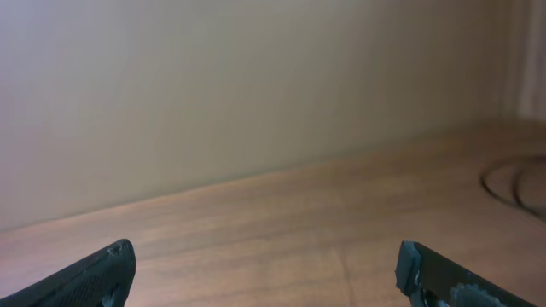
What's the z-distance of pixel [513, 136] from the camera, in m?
It's about 0.544 meters away.
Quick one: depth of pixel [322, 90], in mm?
Pixel [322, 90] sits about 598 millimeters away.
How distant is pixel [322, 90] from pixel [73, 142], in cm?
Roughly 57.4 centimeters.
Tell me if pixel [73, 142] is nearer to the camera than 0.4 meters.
nope
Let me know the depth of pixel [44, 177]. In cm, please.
The camera is 65.9 centimeters from pixel [44, 177].
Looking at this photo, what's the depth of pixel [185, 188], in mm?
Close to 677 millimeters.
